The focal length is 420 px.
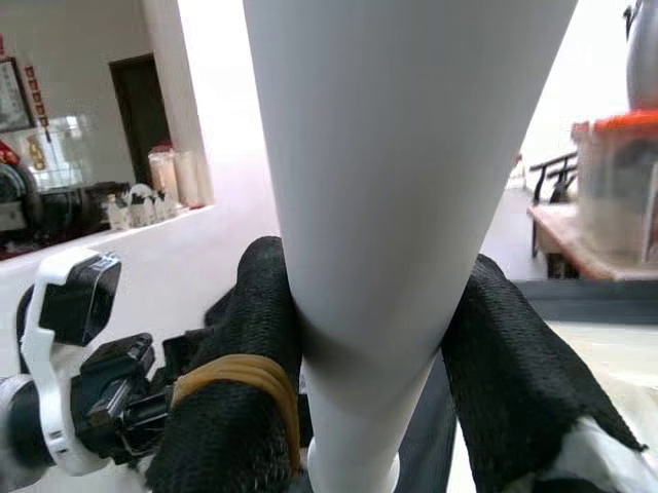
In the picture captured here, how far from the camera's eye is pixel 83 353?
0.231 metres

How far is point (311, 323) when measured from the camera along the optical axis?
0.235ft

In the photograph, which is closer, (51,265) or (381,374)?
(381,374)

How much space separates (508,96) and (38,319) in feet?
0.765

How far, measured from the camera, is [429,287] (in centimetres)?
6.2

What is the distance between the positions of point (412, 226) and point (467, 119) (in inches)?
0.60

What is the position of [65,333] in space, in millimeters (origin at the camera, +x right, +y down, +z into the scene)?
(-134, 47, 207)

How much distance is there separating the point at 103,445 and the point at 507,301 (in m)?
0.237

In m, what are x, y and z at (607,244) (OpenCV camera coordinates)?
(0.564, 0.010, 0.844)

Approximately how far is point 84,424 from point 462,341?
0.226 meters

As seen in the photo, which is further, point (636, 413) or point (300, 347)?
point (636, 413)

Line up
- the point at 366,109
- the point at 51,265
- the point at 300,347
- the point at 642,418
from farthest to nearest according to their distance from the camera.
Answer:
the point at 642,418, the point at 51,265, the point at 300,347, the point at 366,109

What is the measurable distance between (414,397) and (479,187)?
5.5cm

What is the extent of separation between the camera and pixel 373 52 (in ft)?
0.154

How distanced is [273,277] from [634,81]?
1.016 meters

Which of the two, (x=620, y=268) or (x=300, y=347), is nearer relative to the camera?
(x=300, y=347)

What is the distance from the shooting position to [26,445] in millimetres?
222

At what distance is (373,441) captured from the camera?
0.326 feet

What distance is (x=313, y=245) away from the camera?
0.060 m

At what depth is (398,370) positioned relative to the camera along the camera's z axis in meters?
0.077

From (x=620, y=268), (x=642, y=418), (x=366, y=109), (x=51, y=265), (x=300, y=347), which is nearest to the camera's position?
(x=366, y=109)

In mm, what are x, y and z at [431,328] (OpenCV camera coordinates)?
(17, 15, 71)

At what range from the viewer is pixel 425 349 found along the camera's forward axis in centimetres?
7.6
